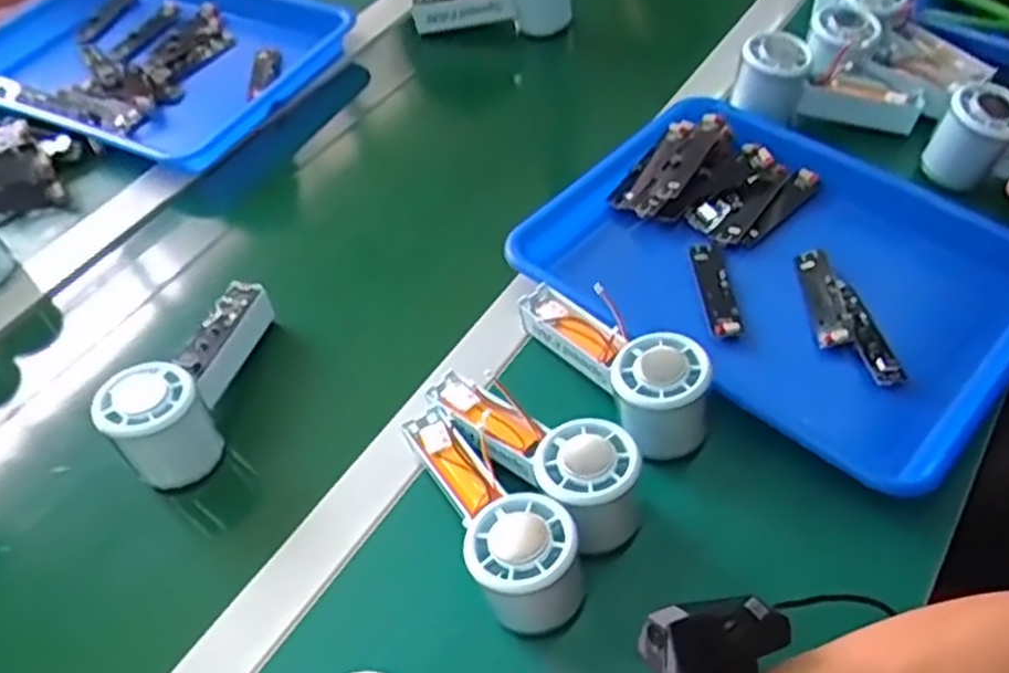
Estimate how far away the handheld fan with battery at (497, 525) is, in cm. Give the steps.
Edges: (435, 405), (549, 633)
True size ≈ 14.5 cm
Size in the image = √((549 − 435)² + (633 − 405)²) = 255 px
Focal length ≈ 800 px
Distance from the camera = focal length × true size ÷ size in the image = 800 × 14.5 ÷ 255 = 45.5 cm
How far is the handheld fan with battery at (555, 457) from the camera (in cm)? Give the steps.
Edges: (450, 372), (619, 547)
True size ≈ 14.4 cm
Size in the image = √((619 − 450)² + (547 − 372)²) = 243 px
Distance from the camera = focal length × true size ÷ size in the image = 800 × 14.4 ÷ 243 = 47.4 cm
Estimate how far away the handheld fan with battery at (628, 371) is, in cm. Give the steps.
Edges: (539, 284), (695, 450)
True size ≈ 14.3 cm
Size in the image = √((695 − 539)² + (450 − 284)²) = 228 px
Distance from the camera = focal length × true size ÷ size in the image = 800 × 14.3 ÷ 228 = 50.2 cm
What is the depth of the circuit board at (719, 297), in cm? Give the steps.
Edges: (703, 242), (730, 339)
True size ≈ 7.1 cm
Size in the image = √((730 − 703)² + (339 − 242)²) = 101 px
Distance from the camera = focal length × true size ÷ size in the image = 800 × 7.1 ÷ 101 = 56.2 cm
